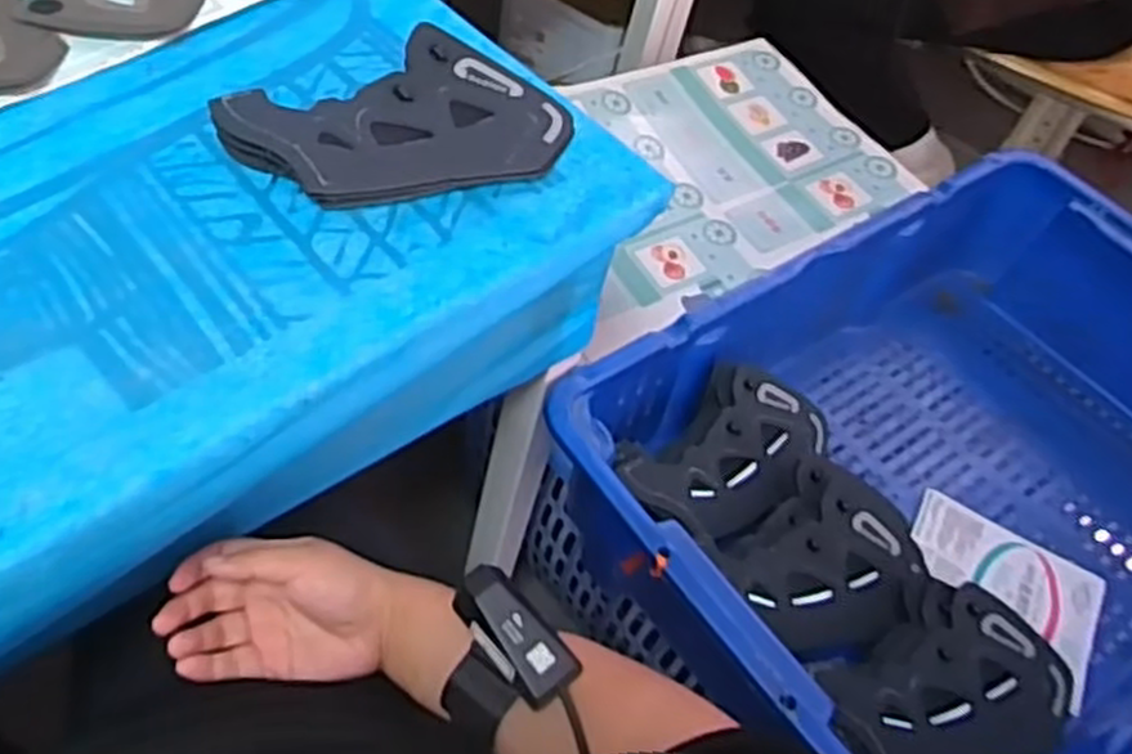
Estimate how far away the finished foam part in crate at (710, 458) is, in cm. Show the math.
Endpoints: (653, 517), (800, 394)
Actual size ≈ 16.5 cm
Size in pixels = √((800 − 653)² + (517 − 394)²) = 192 px
Focal length ≈ 960 px
Distance from the camera = focal length × actual size ÷ size in pixels = 960 × 16.5 ÷ 192 = 82.5 cm
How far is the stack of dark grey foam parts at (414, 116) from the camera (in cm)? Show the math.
Endpoints: (225, 150), (555, 97)
Actual size ≈ 21.2 cm
Size in pixels = √((555 − 225)² + (150 − 97)²) = 334 px
Distance from the camera = focal length × actual size ÷ size in pixels = 960 × 21.2 ÷ 334 = 60.9 cm
